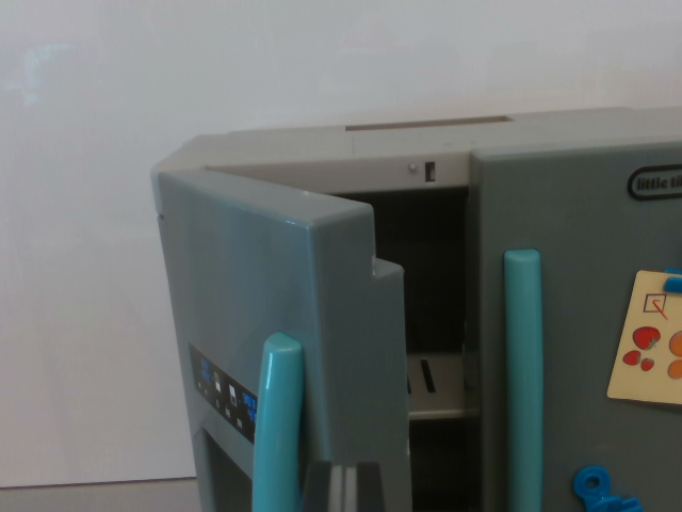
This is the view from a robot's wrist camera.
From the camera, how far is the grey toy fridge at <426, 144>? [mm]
Around 390 millimetres.
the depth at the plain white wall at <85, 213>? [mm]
Roughly 582 millimetres from the viewpoint.
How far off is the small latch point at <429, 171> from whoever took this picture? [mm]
Looks like 364 millimetres.
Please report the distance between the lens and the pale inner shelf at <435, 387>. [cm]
I'd estimate 44.1 centimetres.
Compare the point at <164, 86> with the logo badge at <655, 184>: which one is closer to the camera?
It's the logo badge at <655, 184>.
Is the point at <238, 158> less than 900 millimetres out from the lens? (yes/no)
Yes.
